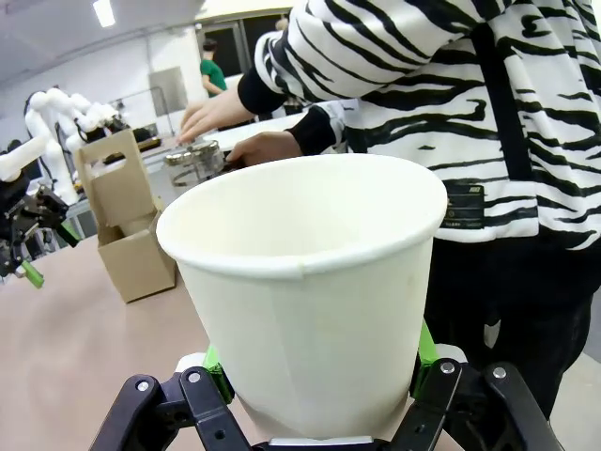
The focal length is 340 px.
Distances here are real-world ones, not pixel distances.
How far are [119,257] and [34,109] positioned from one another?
1837 millimetres

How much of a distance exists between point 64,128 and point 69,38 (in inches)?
111.91

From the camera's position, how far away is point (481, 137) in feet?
0.843

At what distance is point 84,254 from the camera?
25.28 inches

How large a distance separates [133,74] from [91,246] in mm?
5917

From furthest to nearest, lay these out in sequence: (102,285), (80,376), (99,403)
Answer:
(102,285) → (80,376) → (99,403)

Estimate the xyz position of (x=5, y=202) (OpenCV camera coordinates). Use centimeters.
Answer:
(-37.6, -3.8, 31.6)

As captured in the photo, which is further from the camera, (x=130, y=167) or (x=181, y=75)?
(x=181, y=75)

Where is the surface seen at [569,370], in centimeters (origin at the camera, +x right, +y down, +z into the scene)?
(111.9, 57.5, 102.0)

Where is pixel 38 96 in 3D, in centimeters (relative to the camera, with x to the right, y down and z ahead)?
(-153.3, -79.4, 145.5)

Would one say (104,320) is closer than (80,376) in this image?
No

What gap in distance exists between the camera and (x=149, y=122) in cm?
553.4

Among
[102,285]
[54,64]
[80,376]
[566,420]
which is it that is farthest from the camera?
[54,64]

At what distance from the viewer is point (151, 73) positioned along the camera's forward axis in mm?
5295

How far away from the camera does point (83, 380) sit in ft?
1.017

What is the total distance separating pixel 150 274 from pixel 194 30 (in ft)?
21.401

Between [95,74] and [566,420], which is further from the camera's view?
[95,74]

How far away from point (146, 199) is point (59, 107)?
1.876 metres

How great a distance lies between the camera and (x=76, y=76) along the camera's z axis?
4.688m

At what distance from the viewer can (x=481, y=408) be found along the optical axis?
84 mm

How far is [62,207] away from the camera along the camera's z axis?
1.359ft

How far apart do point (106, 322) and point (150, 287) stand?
8.3 centimetres

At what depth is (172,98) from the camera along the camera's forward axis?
560.0 cm
